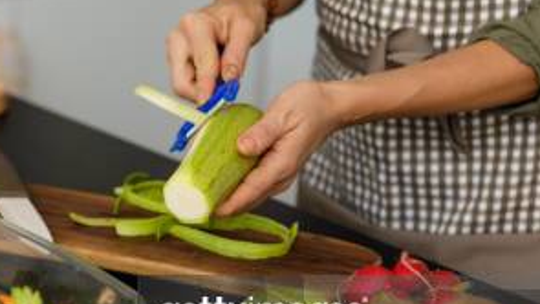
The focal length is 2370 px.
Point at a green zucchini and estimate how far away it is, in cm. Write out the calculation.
Position in the image: (211, 165)
Edges: (180, 220), (248, 105)
Apparent size = √((248 − 180)² + (220 − 105)²) = 134 px
Physical size ≈ 11.3 cm
Depth = focal length × physical size / apparent size = 2370 × 11.3 / 134 = 199.9 cm
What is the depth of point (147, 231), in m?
2.053
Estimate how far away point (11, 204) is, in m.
2.111
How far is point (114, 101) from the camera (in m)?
3.524
